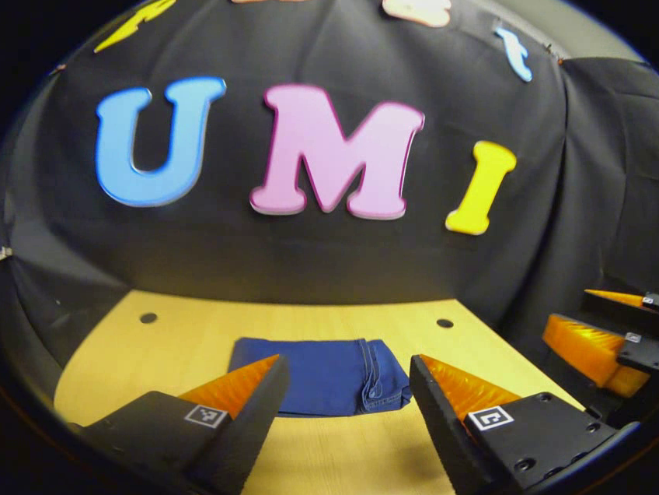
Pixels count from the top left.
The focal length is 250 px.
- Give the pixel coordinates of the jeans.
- x=322, y=374
